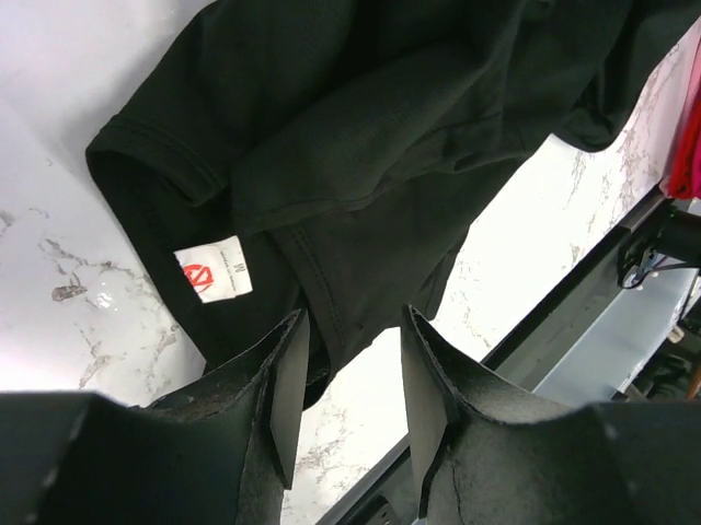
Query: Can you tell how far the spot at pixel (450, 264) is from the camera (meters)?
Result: 0.301 metres
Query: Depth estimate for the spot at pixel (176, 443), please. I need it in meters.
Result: 0.046 metres
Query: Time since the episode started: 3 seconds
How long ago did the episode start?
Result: The episode started 3 seconds ago.
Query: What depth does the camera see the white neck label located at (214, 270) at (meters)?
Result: 0.184 metres
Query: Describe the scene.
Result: A crumpled black garment with a white and red label lies on a white marbled surface. Two dark gripper fingers reach in from the bottom of the view. Some red and pink material and a metal frame are visible at the right edge.
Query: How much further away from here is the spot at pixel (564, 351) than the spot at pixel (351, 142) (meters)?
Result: 0.404 metres
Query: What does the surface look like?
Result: White with grey-brown marble veining.
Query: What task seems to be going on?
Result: The gripper seems to be handling a piece of clothing, perhaps to pick it up or fold it.
